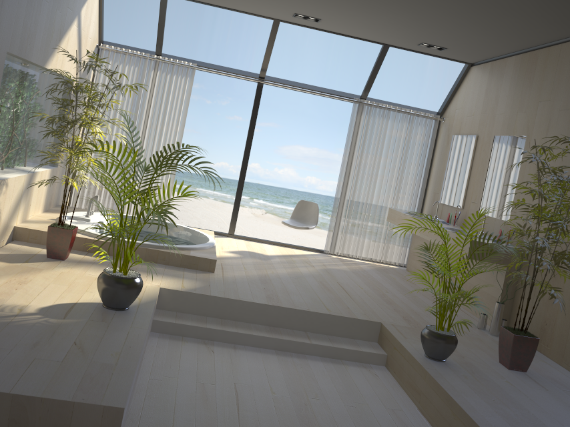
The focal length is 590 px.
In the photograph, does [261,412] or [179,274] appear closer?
[261,412]

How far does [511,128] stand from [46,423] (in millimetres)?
5123

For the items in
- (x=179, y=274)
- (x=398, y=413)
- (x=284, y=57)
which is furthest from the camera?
(x=284, y=57)

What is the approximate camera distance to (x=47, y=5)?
4.82 metres

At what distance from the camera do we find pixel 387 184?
7873 mm

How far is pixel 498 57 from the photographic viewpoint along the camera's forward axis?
6538 millimetres

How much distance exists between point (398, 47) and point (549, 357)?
3913mm

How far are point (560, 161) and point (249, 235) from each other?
13.5 meters

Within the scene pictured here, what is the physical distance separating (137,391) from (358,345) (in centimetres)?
197

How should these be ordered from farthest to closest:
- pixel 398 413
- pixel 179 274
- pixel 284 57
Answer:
pixel 284 57 → pixel 179 274 → pixel 398 413

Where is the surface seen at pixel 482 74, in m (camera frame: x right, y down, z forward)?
(2.35, -1.65, 6.89)

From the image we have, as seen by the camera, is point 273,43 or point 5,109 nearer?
point 5,109

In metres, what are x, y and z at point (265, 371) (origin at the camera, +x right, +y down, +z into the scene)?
(-0.13, 1.08, 4.14)

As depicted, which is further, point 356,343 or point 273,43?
point 273,43

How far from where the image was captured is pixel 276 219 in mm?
18169

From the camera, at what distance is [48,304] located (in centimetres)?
380

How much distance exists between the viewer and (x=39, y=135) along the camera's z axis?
562 centimetres

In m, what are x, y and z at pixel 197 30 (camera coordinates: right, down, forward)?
(-2.57, -5.40, 17.06)

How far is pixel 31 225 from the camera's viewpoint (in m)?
5.45

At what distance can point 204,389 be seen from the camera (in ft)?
12.0

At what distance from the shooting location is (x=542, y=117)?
18.1 ft

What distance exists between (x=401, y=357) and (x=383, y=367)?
31 cm

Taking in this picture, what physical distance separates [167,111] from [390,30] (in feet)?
9.53
